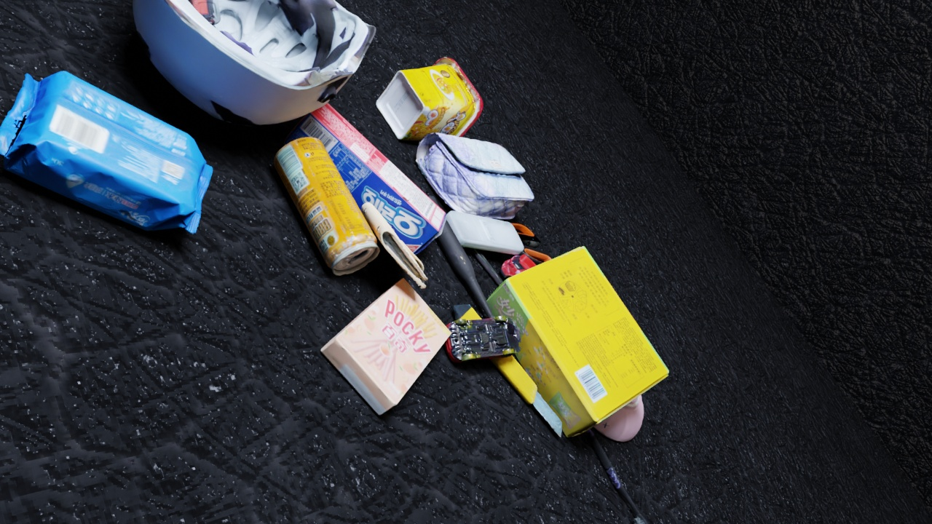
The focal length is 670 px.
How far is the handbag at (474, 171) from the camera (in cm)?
103.1
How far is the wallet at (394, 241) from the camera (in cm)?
74.5
